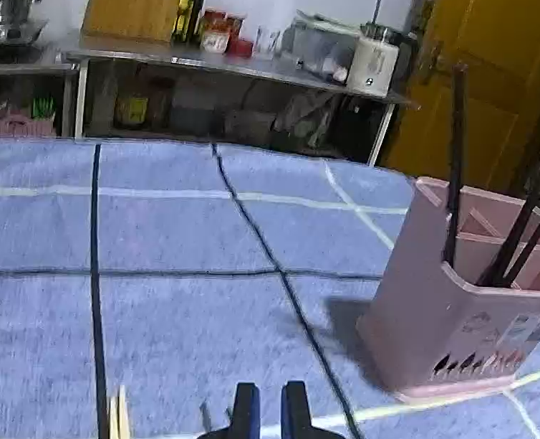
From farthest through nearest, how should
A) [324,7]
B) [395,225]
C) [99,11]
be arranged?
[324,7], [99,11], [395,225]

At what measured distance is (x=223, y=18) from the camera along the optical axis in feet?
4.949

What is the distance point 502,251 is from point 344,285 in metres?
0.157

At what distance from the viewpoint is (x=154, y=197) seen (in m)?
0.479

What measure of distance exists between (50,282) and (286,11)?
1.570 metres

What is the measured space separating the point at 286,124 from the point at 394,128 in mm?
414

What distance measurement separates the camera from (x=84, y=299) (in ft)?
1.023

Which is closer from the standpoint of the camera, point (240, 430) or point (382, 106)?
point (240, 430)

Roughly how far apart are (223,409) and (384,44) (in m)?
1.333

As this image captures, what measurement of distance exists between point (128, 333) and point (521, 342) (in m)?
0.307

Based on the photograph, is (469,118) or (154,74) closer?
(154,74)

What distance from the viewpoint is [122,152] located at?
554 millimetres

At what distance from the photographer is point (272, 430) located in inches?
10.00

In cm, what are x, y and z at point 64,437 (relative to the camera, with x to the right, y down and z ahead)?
(-11.9, 12.1, 21.1)

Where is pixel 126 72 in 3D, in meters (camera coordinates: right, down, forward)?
(-0.491, -0.521, 1.422)

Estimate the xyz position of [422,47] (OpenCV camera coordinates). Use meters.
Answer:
(0.551, -0.645, 1.472)

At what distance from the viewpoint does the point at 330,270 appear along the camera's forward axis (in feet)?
1.396

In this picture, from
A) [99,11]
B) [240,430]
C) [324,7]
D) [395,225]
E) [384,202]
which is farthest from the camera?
[324,7]

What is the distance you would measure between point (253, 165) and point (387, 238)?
20.8 centimetres

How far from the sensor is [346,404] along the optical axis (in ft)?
0.934

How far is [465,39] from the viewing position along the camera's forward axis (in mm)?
1490

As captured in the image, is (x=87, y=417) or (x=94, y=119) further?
(x=94, y=119)

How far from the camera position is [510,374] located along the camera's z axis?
33.5cm
